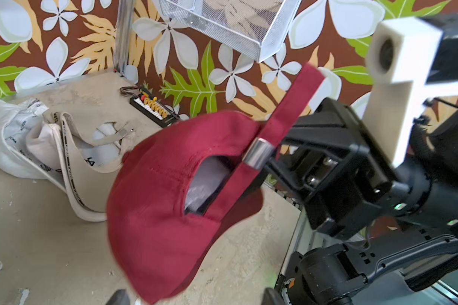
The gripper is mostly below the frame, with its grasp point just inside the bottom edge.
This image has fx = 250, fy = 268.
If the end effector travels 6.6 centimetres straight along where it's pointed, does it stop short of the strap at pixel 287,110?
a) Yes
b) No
a
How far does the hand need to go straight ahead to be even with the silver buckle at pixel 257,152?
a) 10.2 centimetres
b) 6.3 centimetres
a
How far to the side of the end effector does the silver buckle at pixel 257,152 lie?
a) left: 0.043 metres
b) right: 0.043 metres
b
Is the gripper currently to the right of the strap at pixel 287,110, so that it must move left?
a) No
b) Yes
a
